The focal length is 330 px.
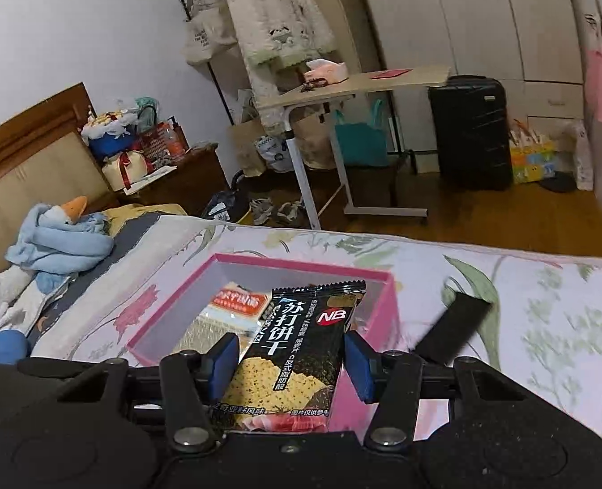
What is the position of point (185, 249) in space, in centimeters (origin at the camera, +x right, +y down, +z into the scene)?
(-29.6, 1.2, 82.5)

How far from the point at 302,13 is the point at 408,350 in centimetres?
165.6

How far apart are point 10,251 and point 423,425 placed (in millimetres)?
1186

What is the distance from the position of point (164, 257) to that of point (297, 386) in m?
0.79

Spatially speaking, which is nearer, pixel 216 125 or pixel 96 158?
pixel 96 158

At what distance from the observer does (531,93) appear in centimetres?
124.5

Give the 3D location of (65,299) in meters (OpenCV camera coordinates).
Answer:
(-0.683, 0.150, 0.782)

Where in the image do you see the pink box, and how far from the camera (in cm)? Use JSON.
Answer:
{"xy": [383, 312], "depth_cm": 33.9}

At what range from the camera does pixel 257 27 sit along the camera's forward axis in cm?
121.8

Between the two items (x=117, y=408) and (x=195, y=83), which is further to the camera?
(x=195, y=83)

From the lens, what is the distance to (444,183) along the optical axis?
1.61 m

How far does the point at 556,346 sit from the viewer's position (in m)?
0.31

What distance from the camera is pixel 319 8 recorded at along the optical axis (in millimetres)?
1460

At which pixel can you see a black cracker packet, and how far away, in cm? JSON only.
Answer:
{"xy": [298, 357], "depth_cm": 13.1}

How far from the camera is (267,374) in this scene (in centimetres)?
12.9

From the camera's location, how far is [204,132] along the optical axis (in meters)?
1.83

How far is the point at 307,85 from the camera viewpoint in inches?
42.84

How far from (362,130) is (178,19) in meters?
1.27

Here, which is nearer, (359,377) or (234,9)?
(359,377)
